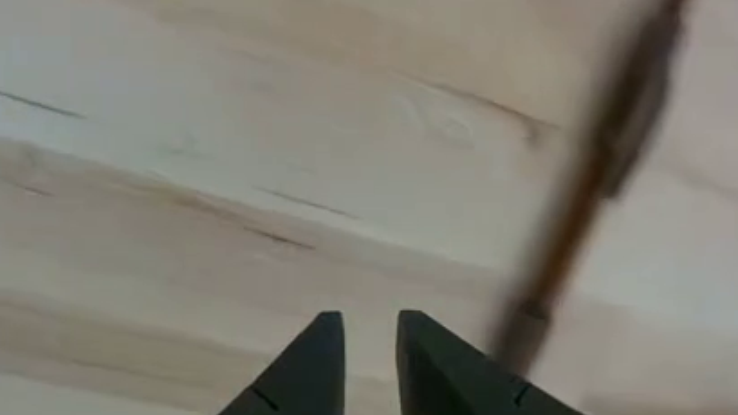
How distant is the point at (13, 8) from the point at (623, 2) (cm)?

It's about 15.8 cm.

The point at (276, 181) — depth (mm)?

The camera is 165 mm from the point at (276, 181).

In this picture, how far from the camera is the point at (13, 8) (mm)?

The point at (13, 8) sits about 146 mm away.

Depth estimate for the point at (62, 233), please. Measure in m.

Depth: 0.164 m.

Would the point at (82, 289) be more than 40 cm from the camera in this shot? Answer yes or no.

no

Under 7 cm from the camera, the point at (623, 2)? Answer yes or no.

no

